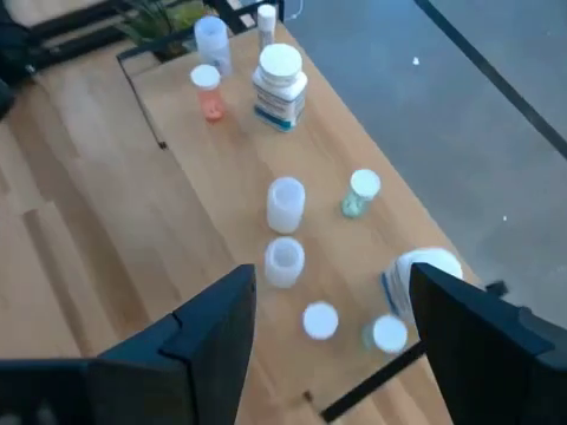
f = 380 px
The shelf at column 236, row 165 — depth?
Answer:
40.3 cm
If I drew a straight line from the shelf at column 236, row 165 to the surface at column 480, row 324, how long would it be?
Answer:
35.0 cm
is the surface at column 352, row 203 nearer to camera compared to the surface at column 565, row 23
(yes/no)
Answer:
yes
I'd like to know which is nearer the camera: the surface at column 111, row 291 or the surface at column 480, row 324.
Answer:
the surface at column 480, row 324
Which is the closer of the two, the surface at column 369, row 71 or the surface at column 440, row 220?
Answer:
the surface at column 440, row 220
